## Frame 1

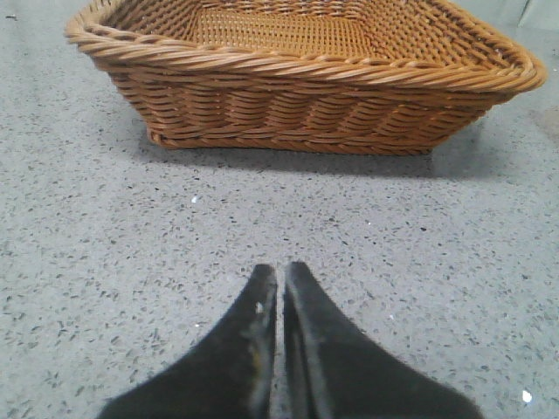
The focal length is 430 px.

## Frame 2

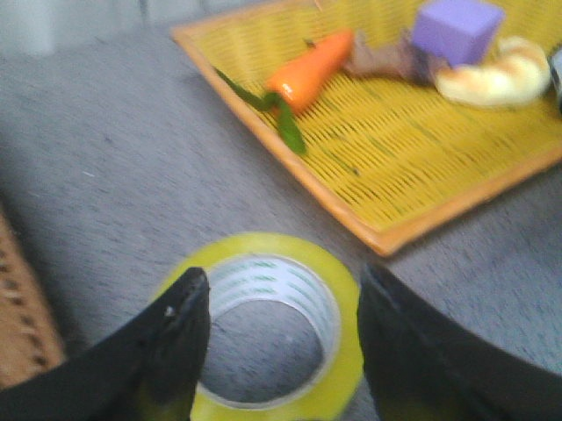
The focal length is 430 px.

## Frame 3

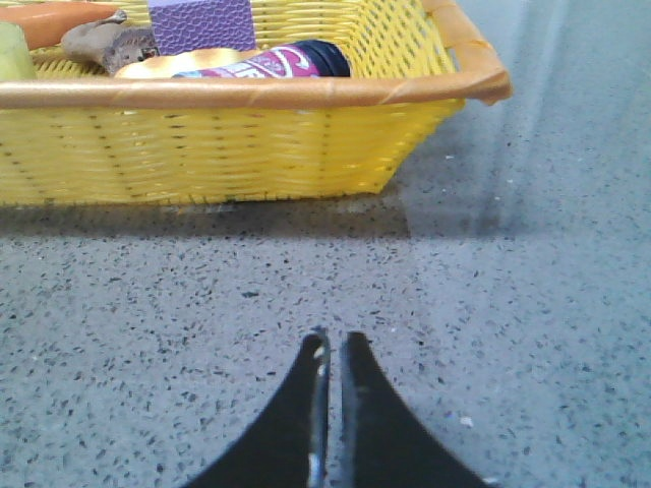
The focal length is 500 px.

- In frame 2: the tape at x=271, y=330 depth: 26.6 cm
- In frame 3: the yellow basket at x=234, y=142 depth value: 18.5 cm
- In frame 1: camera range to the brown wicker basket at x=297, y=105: 22.3 cm
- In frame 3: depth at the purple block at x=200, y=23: 29.6 cm
